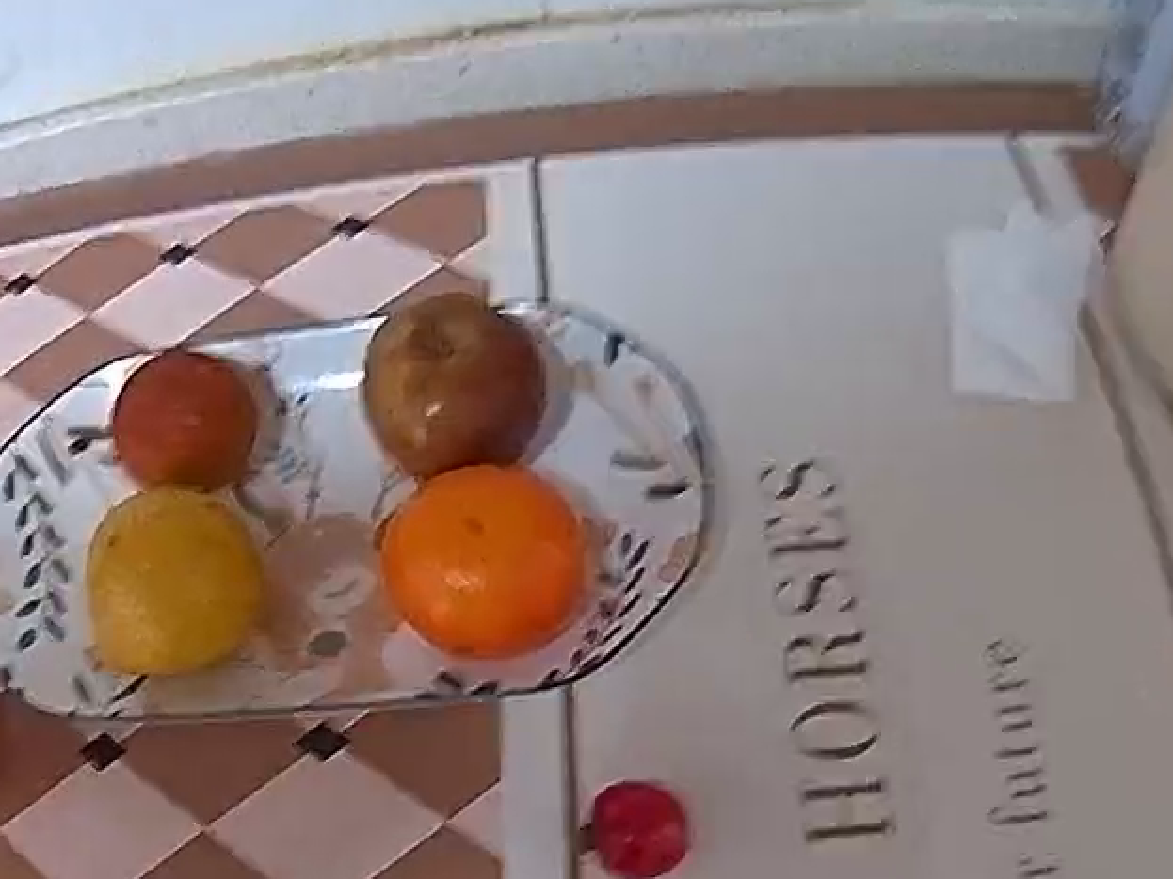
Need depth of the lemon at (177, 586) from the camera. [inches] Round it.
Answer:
~14 inches
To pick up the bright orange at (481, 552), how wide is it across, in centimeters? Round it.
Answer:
~6 centimeters
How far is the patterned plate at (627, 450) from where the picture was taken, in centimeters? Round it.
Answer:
~40 centimeters
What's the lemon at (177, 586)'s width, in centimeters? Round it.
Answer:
~6 centimeters
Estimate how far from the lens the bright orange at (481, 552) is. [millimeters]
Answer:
~348 millimeters
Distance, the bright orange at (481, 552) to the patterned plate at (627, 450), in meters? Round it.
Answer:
~0.09 meters
